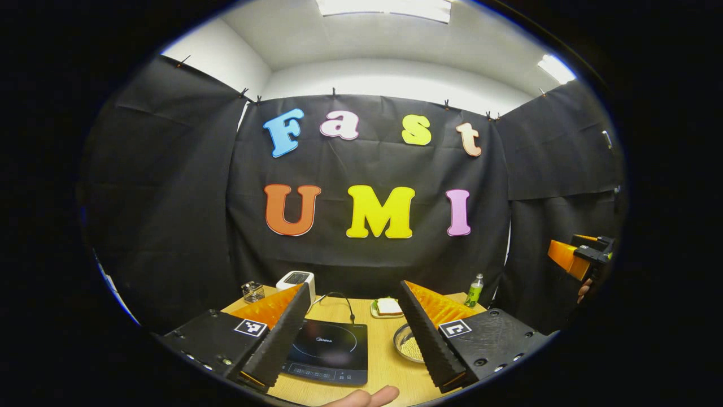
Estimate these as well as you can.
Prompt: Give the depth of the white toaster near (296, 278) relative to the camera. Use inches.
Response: 26.0 inches

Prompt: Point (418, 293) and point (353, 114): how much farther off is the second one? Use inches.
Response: 32.8 inches

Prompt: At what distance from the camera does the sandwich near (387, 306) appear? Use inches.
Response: 25.4 inches

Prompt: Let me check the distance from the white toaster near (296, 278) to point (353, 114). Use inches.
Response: 40.3 inches

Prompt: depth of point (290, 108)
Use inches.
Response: 37.0 inches

